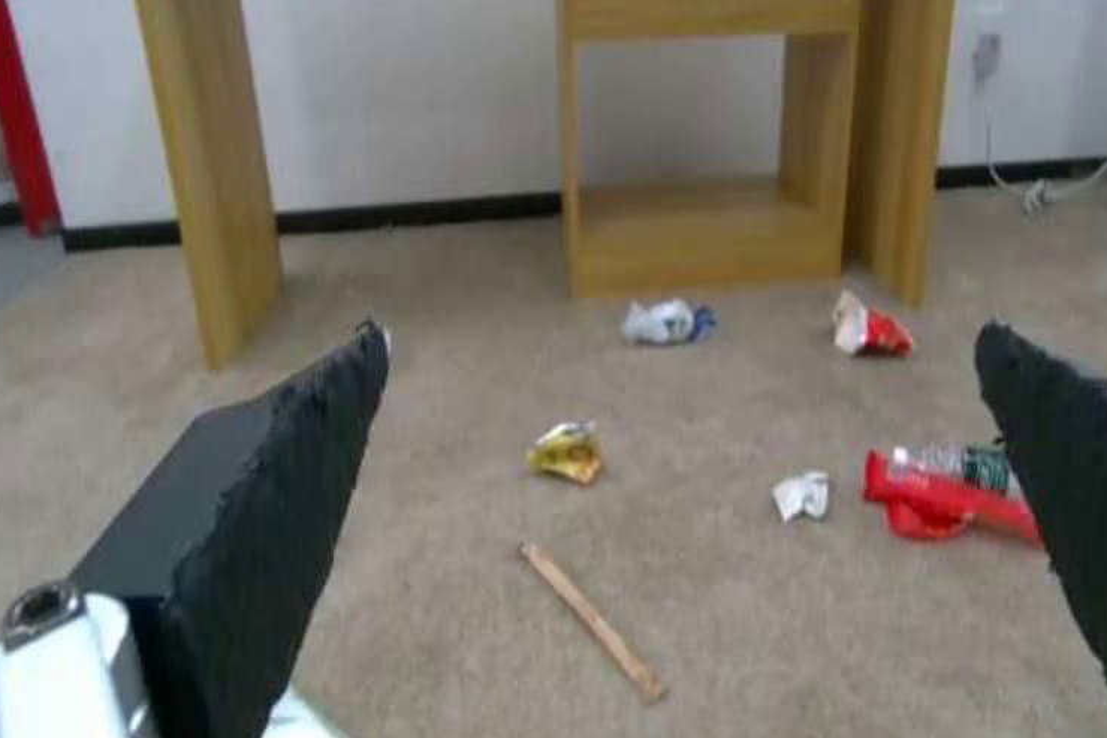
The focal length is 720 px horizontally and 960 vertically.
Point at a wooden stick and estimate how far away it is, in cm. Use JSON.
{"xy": [591, 620], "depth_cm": 77.9}
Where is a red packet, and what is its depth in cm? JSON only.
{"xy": [941, 499], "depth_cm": 88.8}
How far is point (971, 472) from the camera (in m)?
0.91
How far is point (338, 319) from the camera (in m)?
1.43
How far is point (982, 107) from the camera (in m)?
1.99
